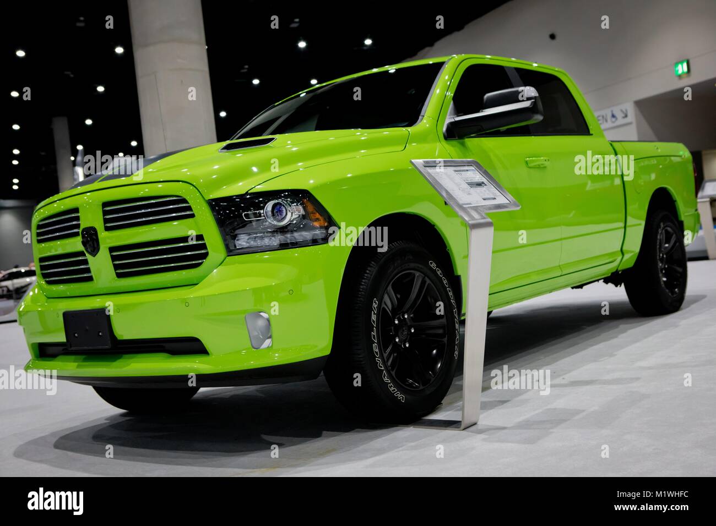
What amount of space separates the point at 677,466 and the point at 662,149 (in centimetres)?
386

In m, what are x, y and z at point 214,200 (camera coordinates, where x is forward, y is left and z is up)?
(2.72, 0.56, 0.24)

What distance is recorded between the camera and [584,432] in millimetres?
2783

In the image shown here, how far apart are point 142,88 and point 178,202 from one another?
8.46 meters

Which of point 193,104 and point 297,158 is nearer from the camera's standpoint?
point 297,158

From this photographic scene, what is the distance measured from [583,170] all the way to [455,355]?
1.86 metres

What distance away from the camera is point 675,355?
4043mm

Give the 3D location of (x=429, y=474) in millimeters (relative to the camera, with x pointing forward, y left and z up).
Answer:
(2455, -251, -737)

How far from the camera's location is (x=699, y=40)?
14.0m

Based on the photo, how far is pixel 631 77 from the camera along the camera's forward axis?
15539 millimetres

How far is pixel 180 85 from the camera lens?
408 inches

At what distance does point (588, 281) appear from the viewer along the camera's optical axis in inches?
188

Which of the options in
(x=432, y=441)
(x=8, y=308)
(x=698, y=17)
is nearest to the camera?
(x=432, y=441)

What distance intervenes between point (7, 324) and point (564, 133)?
509 inches

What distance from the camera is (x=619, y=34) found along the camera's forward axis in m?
15.5

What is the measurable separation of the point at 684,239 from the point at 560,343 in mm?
1723

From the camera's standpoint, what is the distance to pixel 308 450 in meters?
2.95

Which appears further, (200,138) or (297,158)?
(200,138)

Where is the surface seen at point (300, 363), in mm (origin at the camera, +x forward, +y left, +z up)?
(2680, 219, -385)

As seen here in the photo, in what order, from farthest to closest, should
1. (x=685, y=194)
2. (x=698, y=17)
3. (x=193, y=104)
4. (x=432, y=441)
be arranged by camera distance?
(x=698, y=17) → (x=193, y=104) → (x=685, y=194) → (x=432, y=441)

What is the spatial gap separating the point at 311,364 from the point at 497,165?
1672mm

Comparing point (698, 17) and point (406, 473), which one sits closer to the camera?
point (406, 473)

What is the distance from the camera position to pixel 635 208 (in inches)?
198
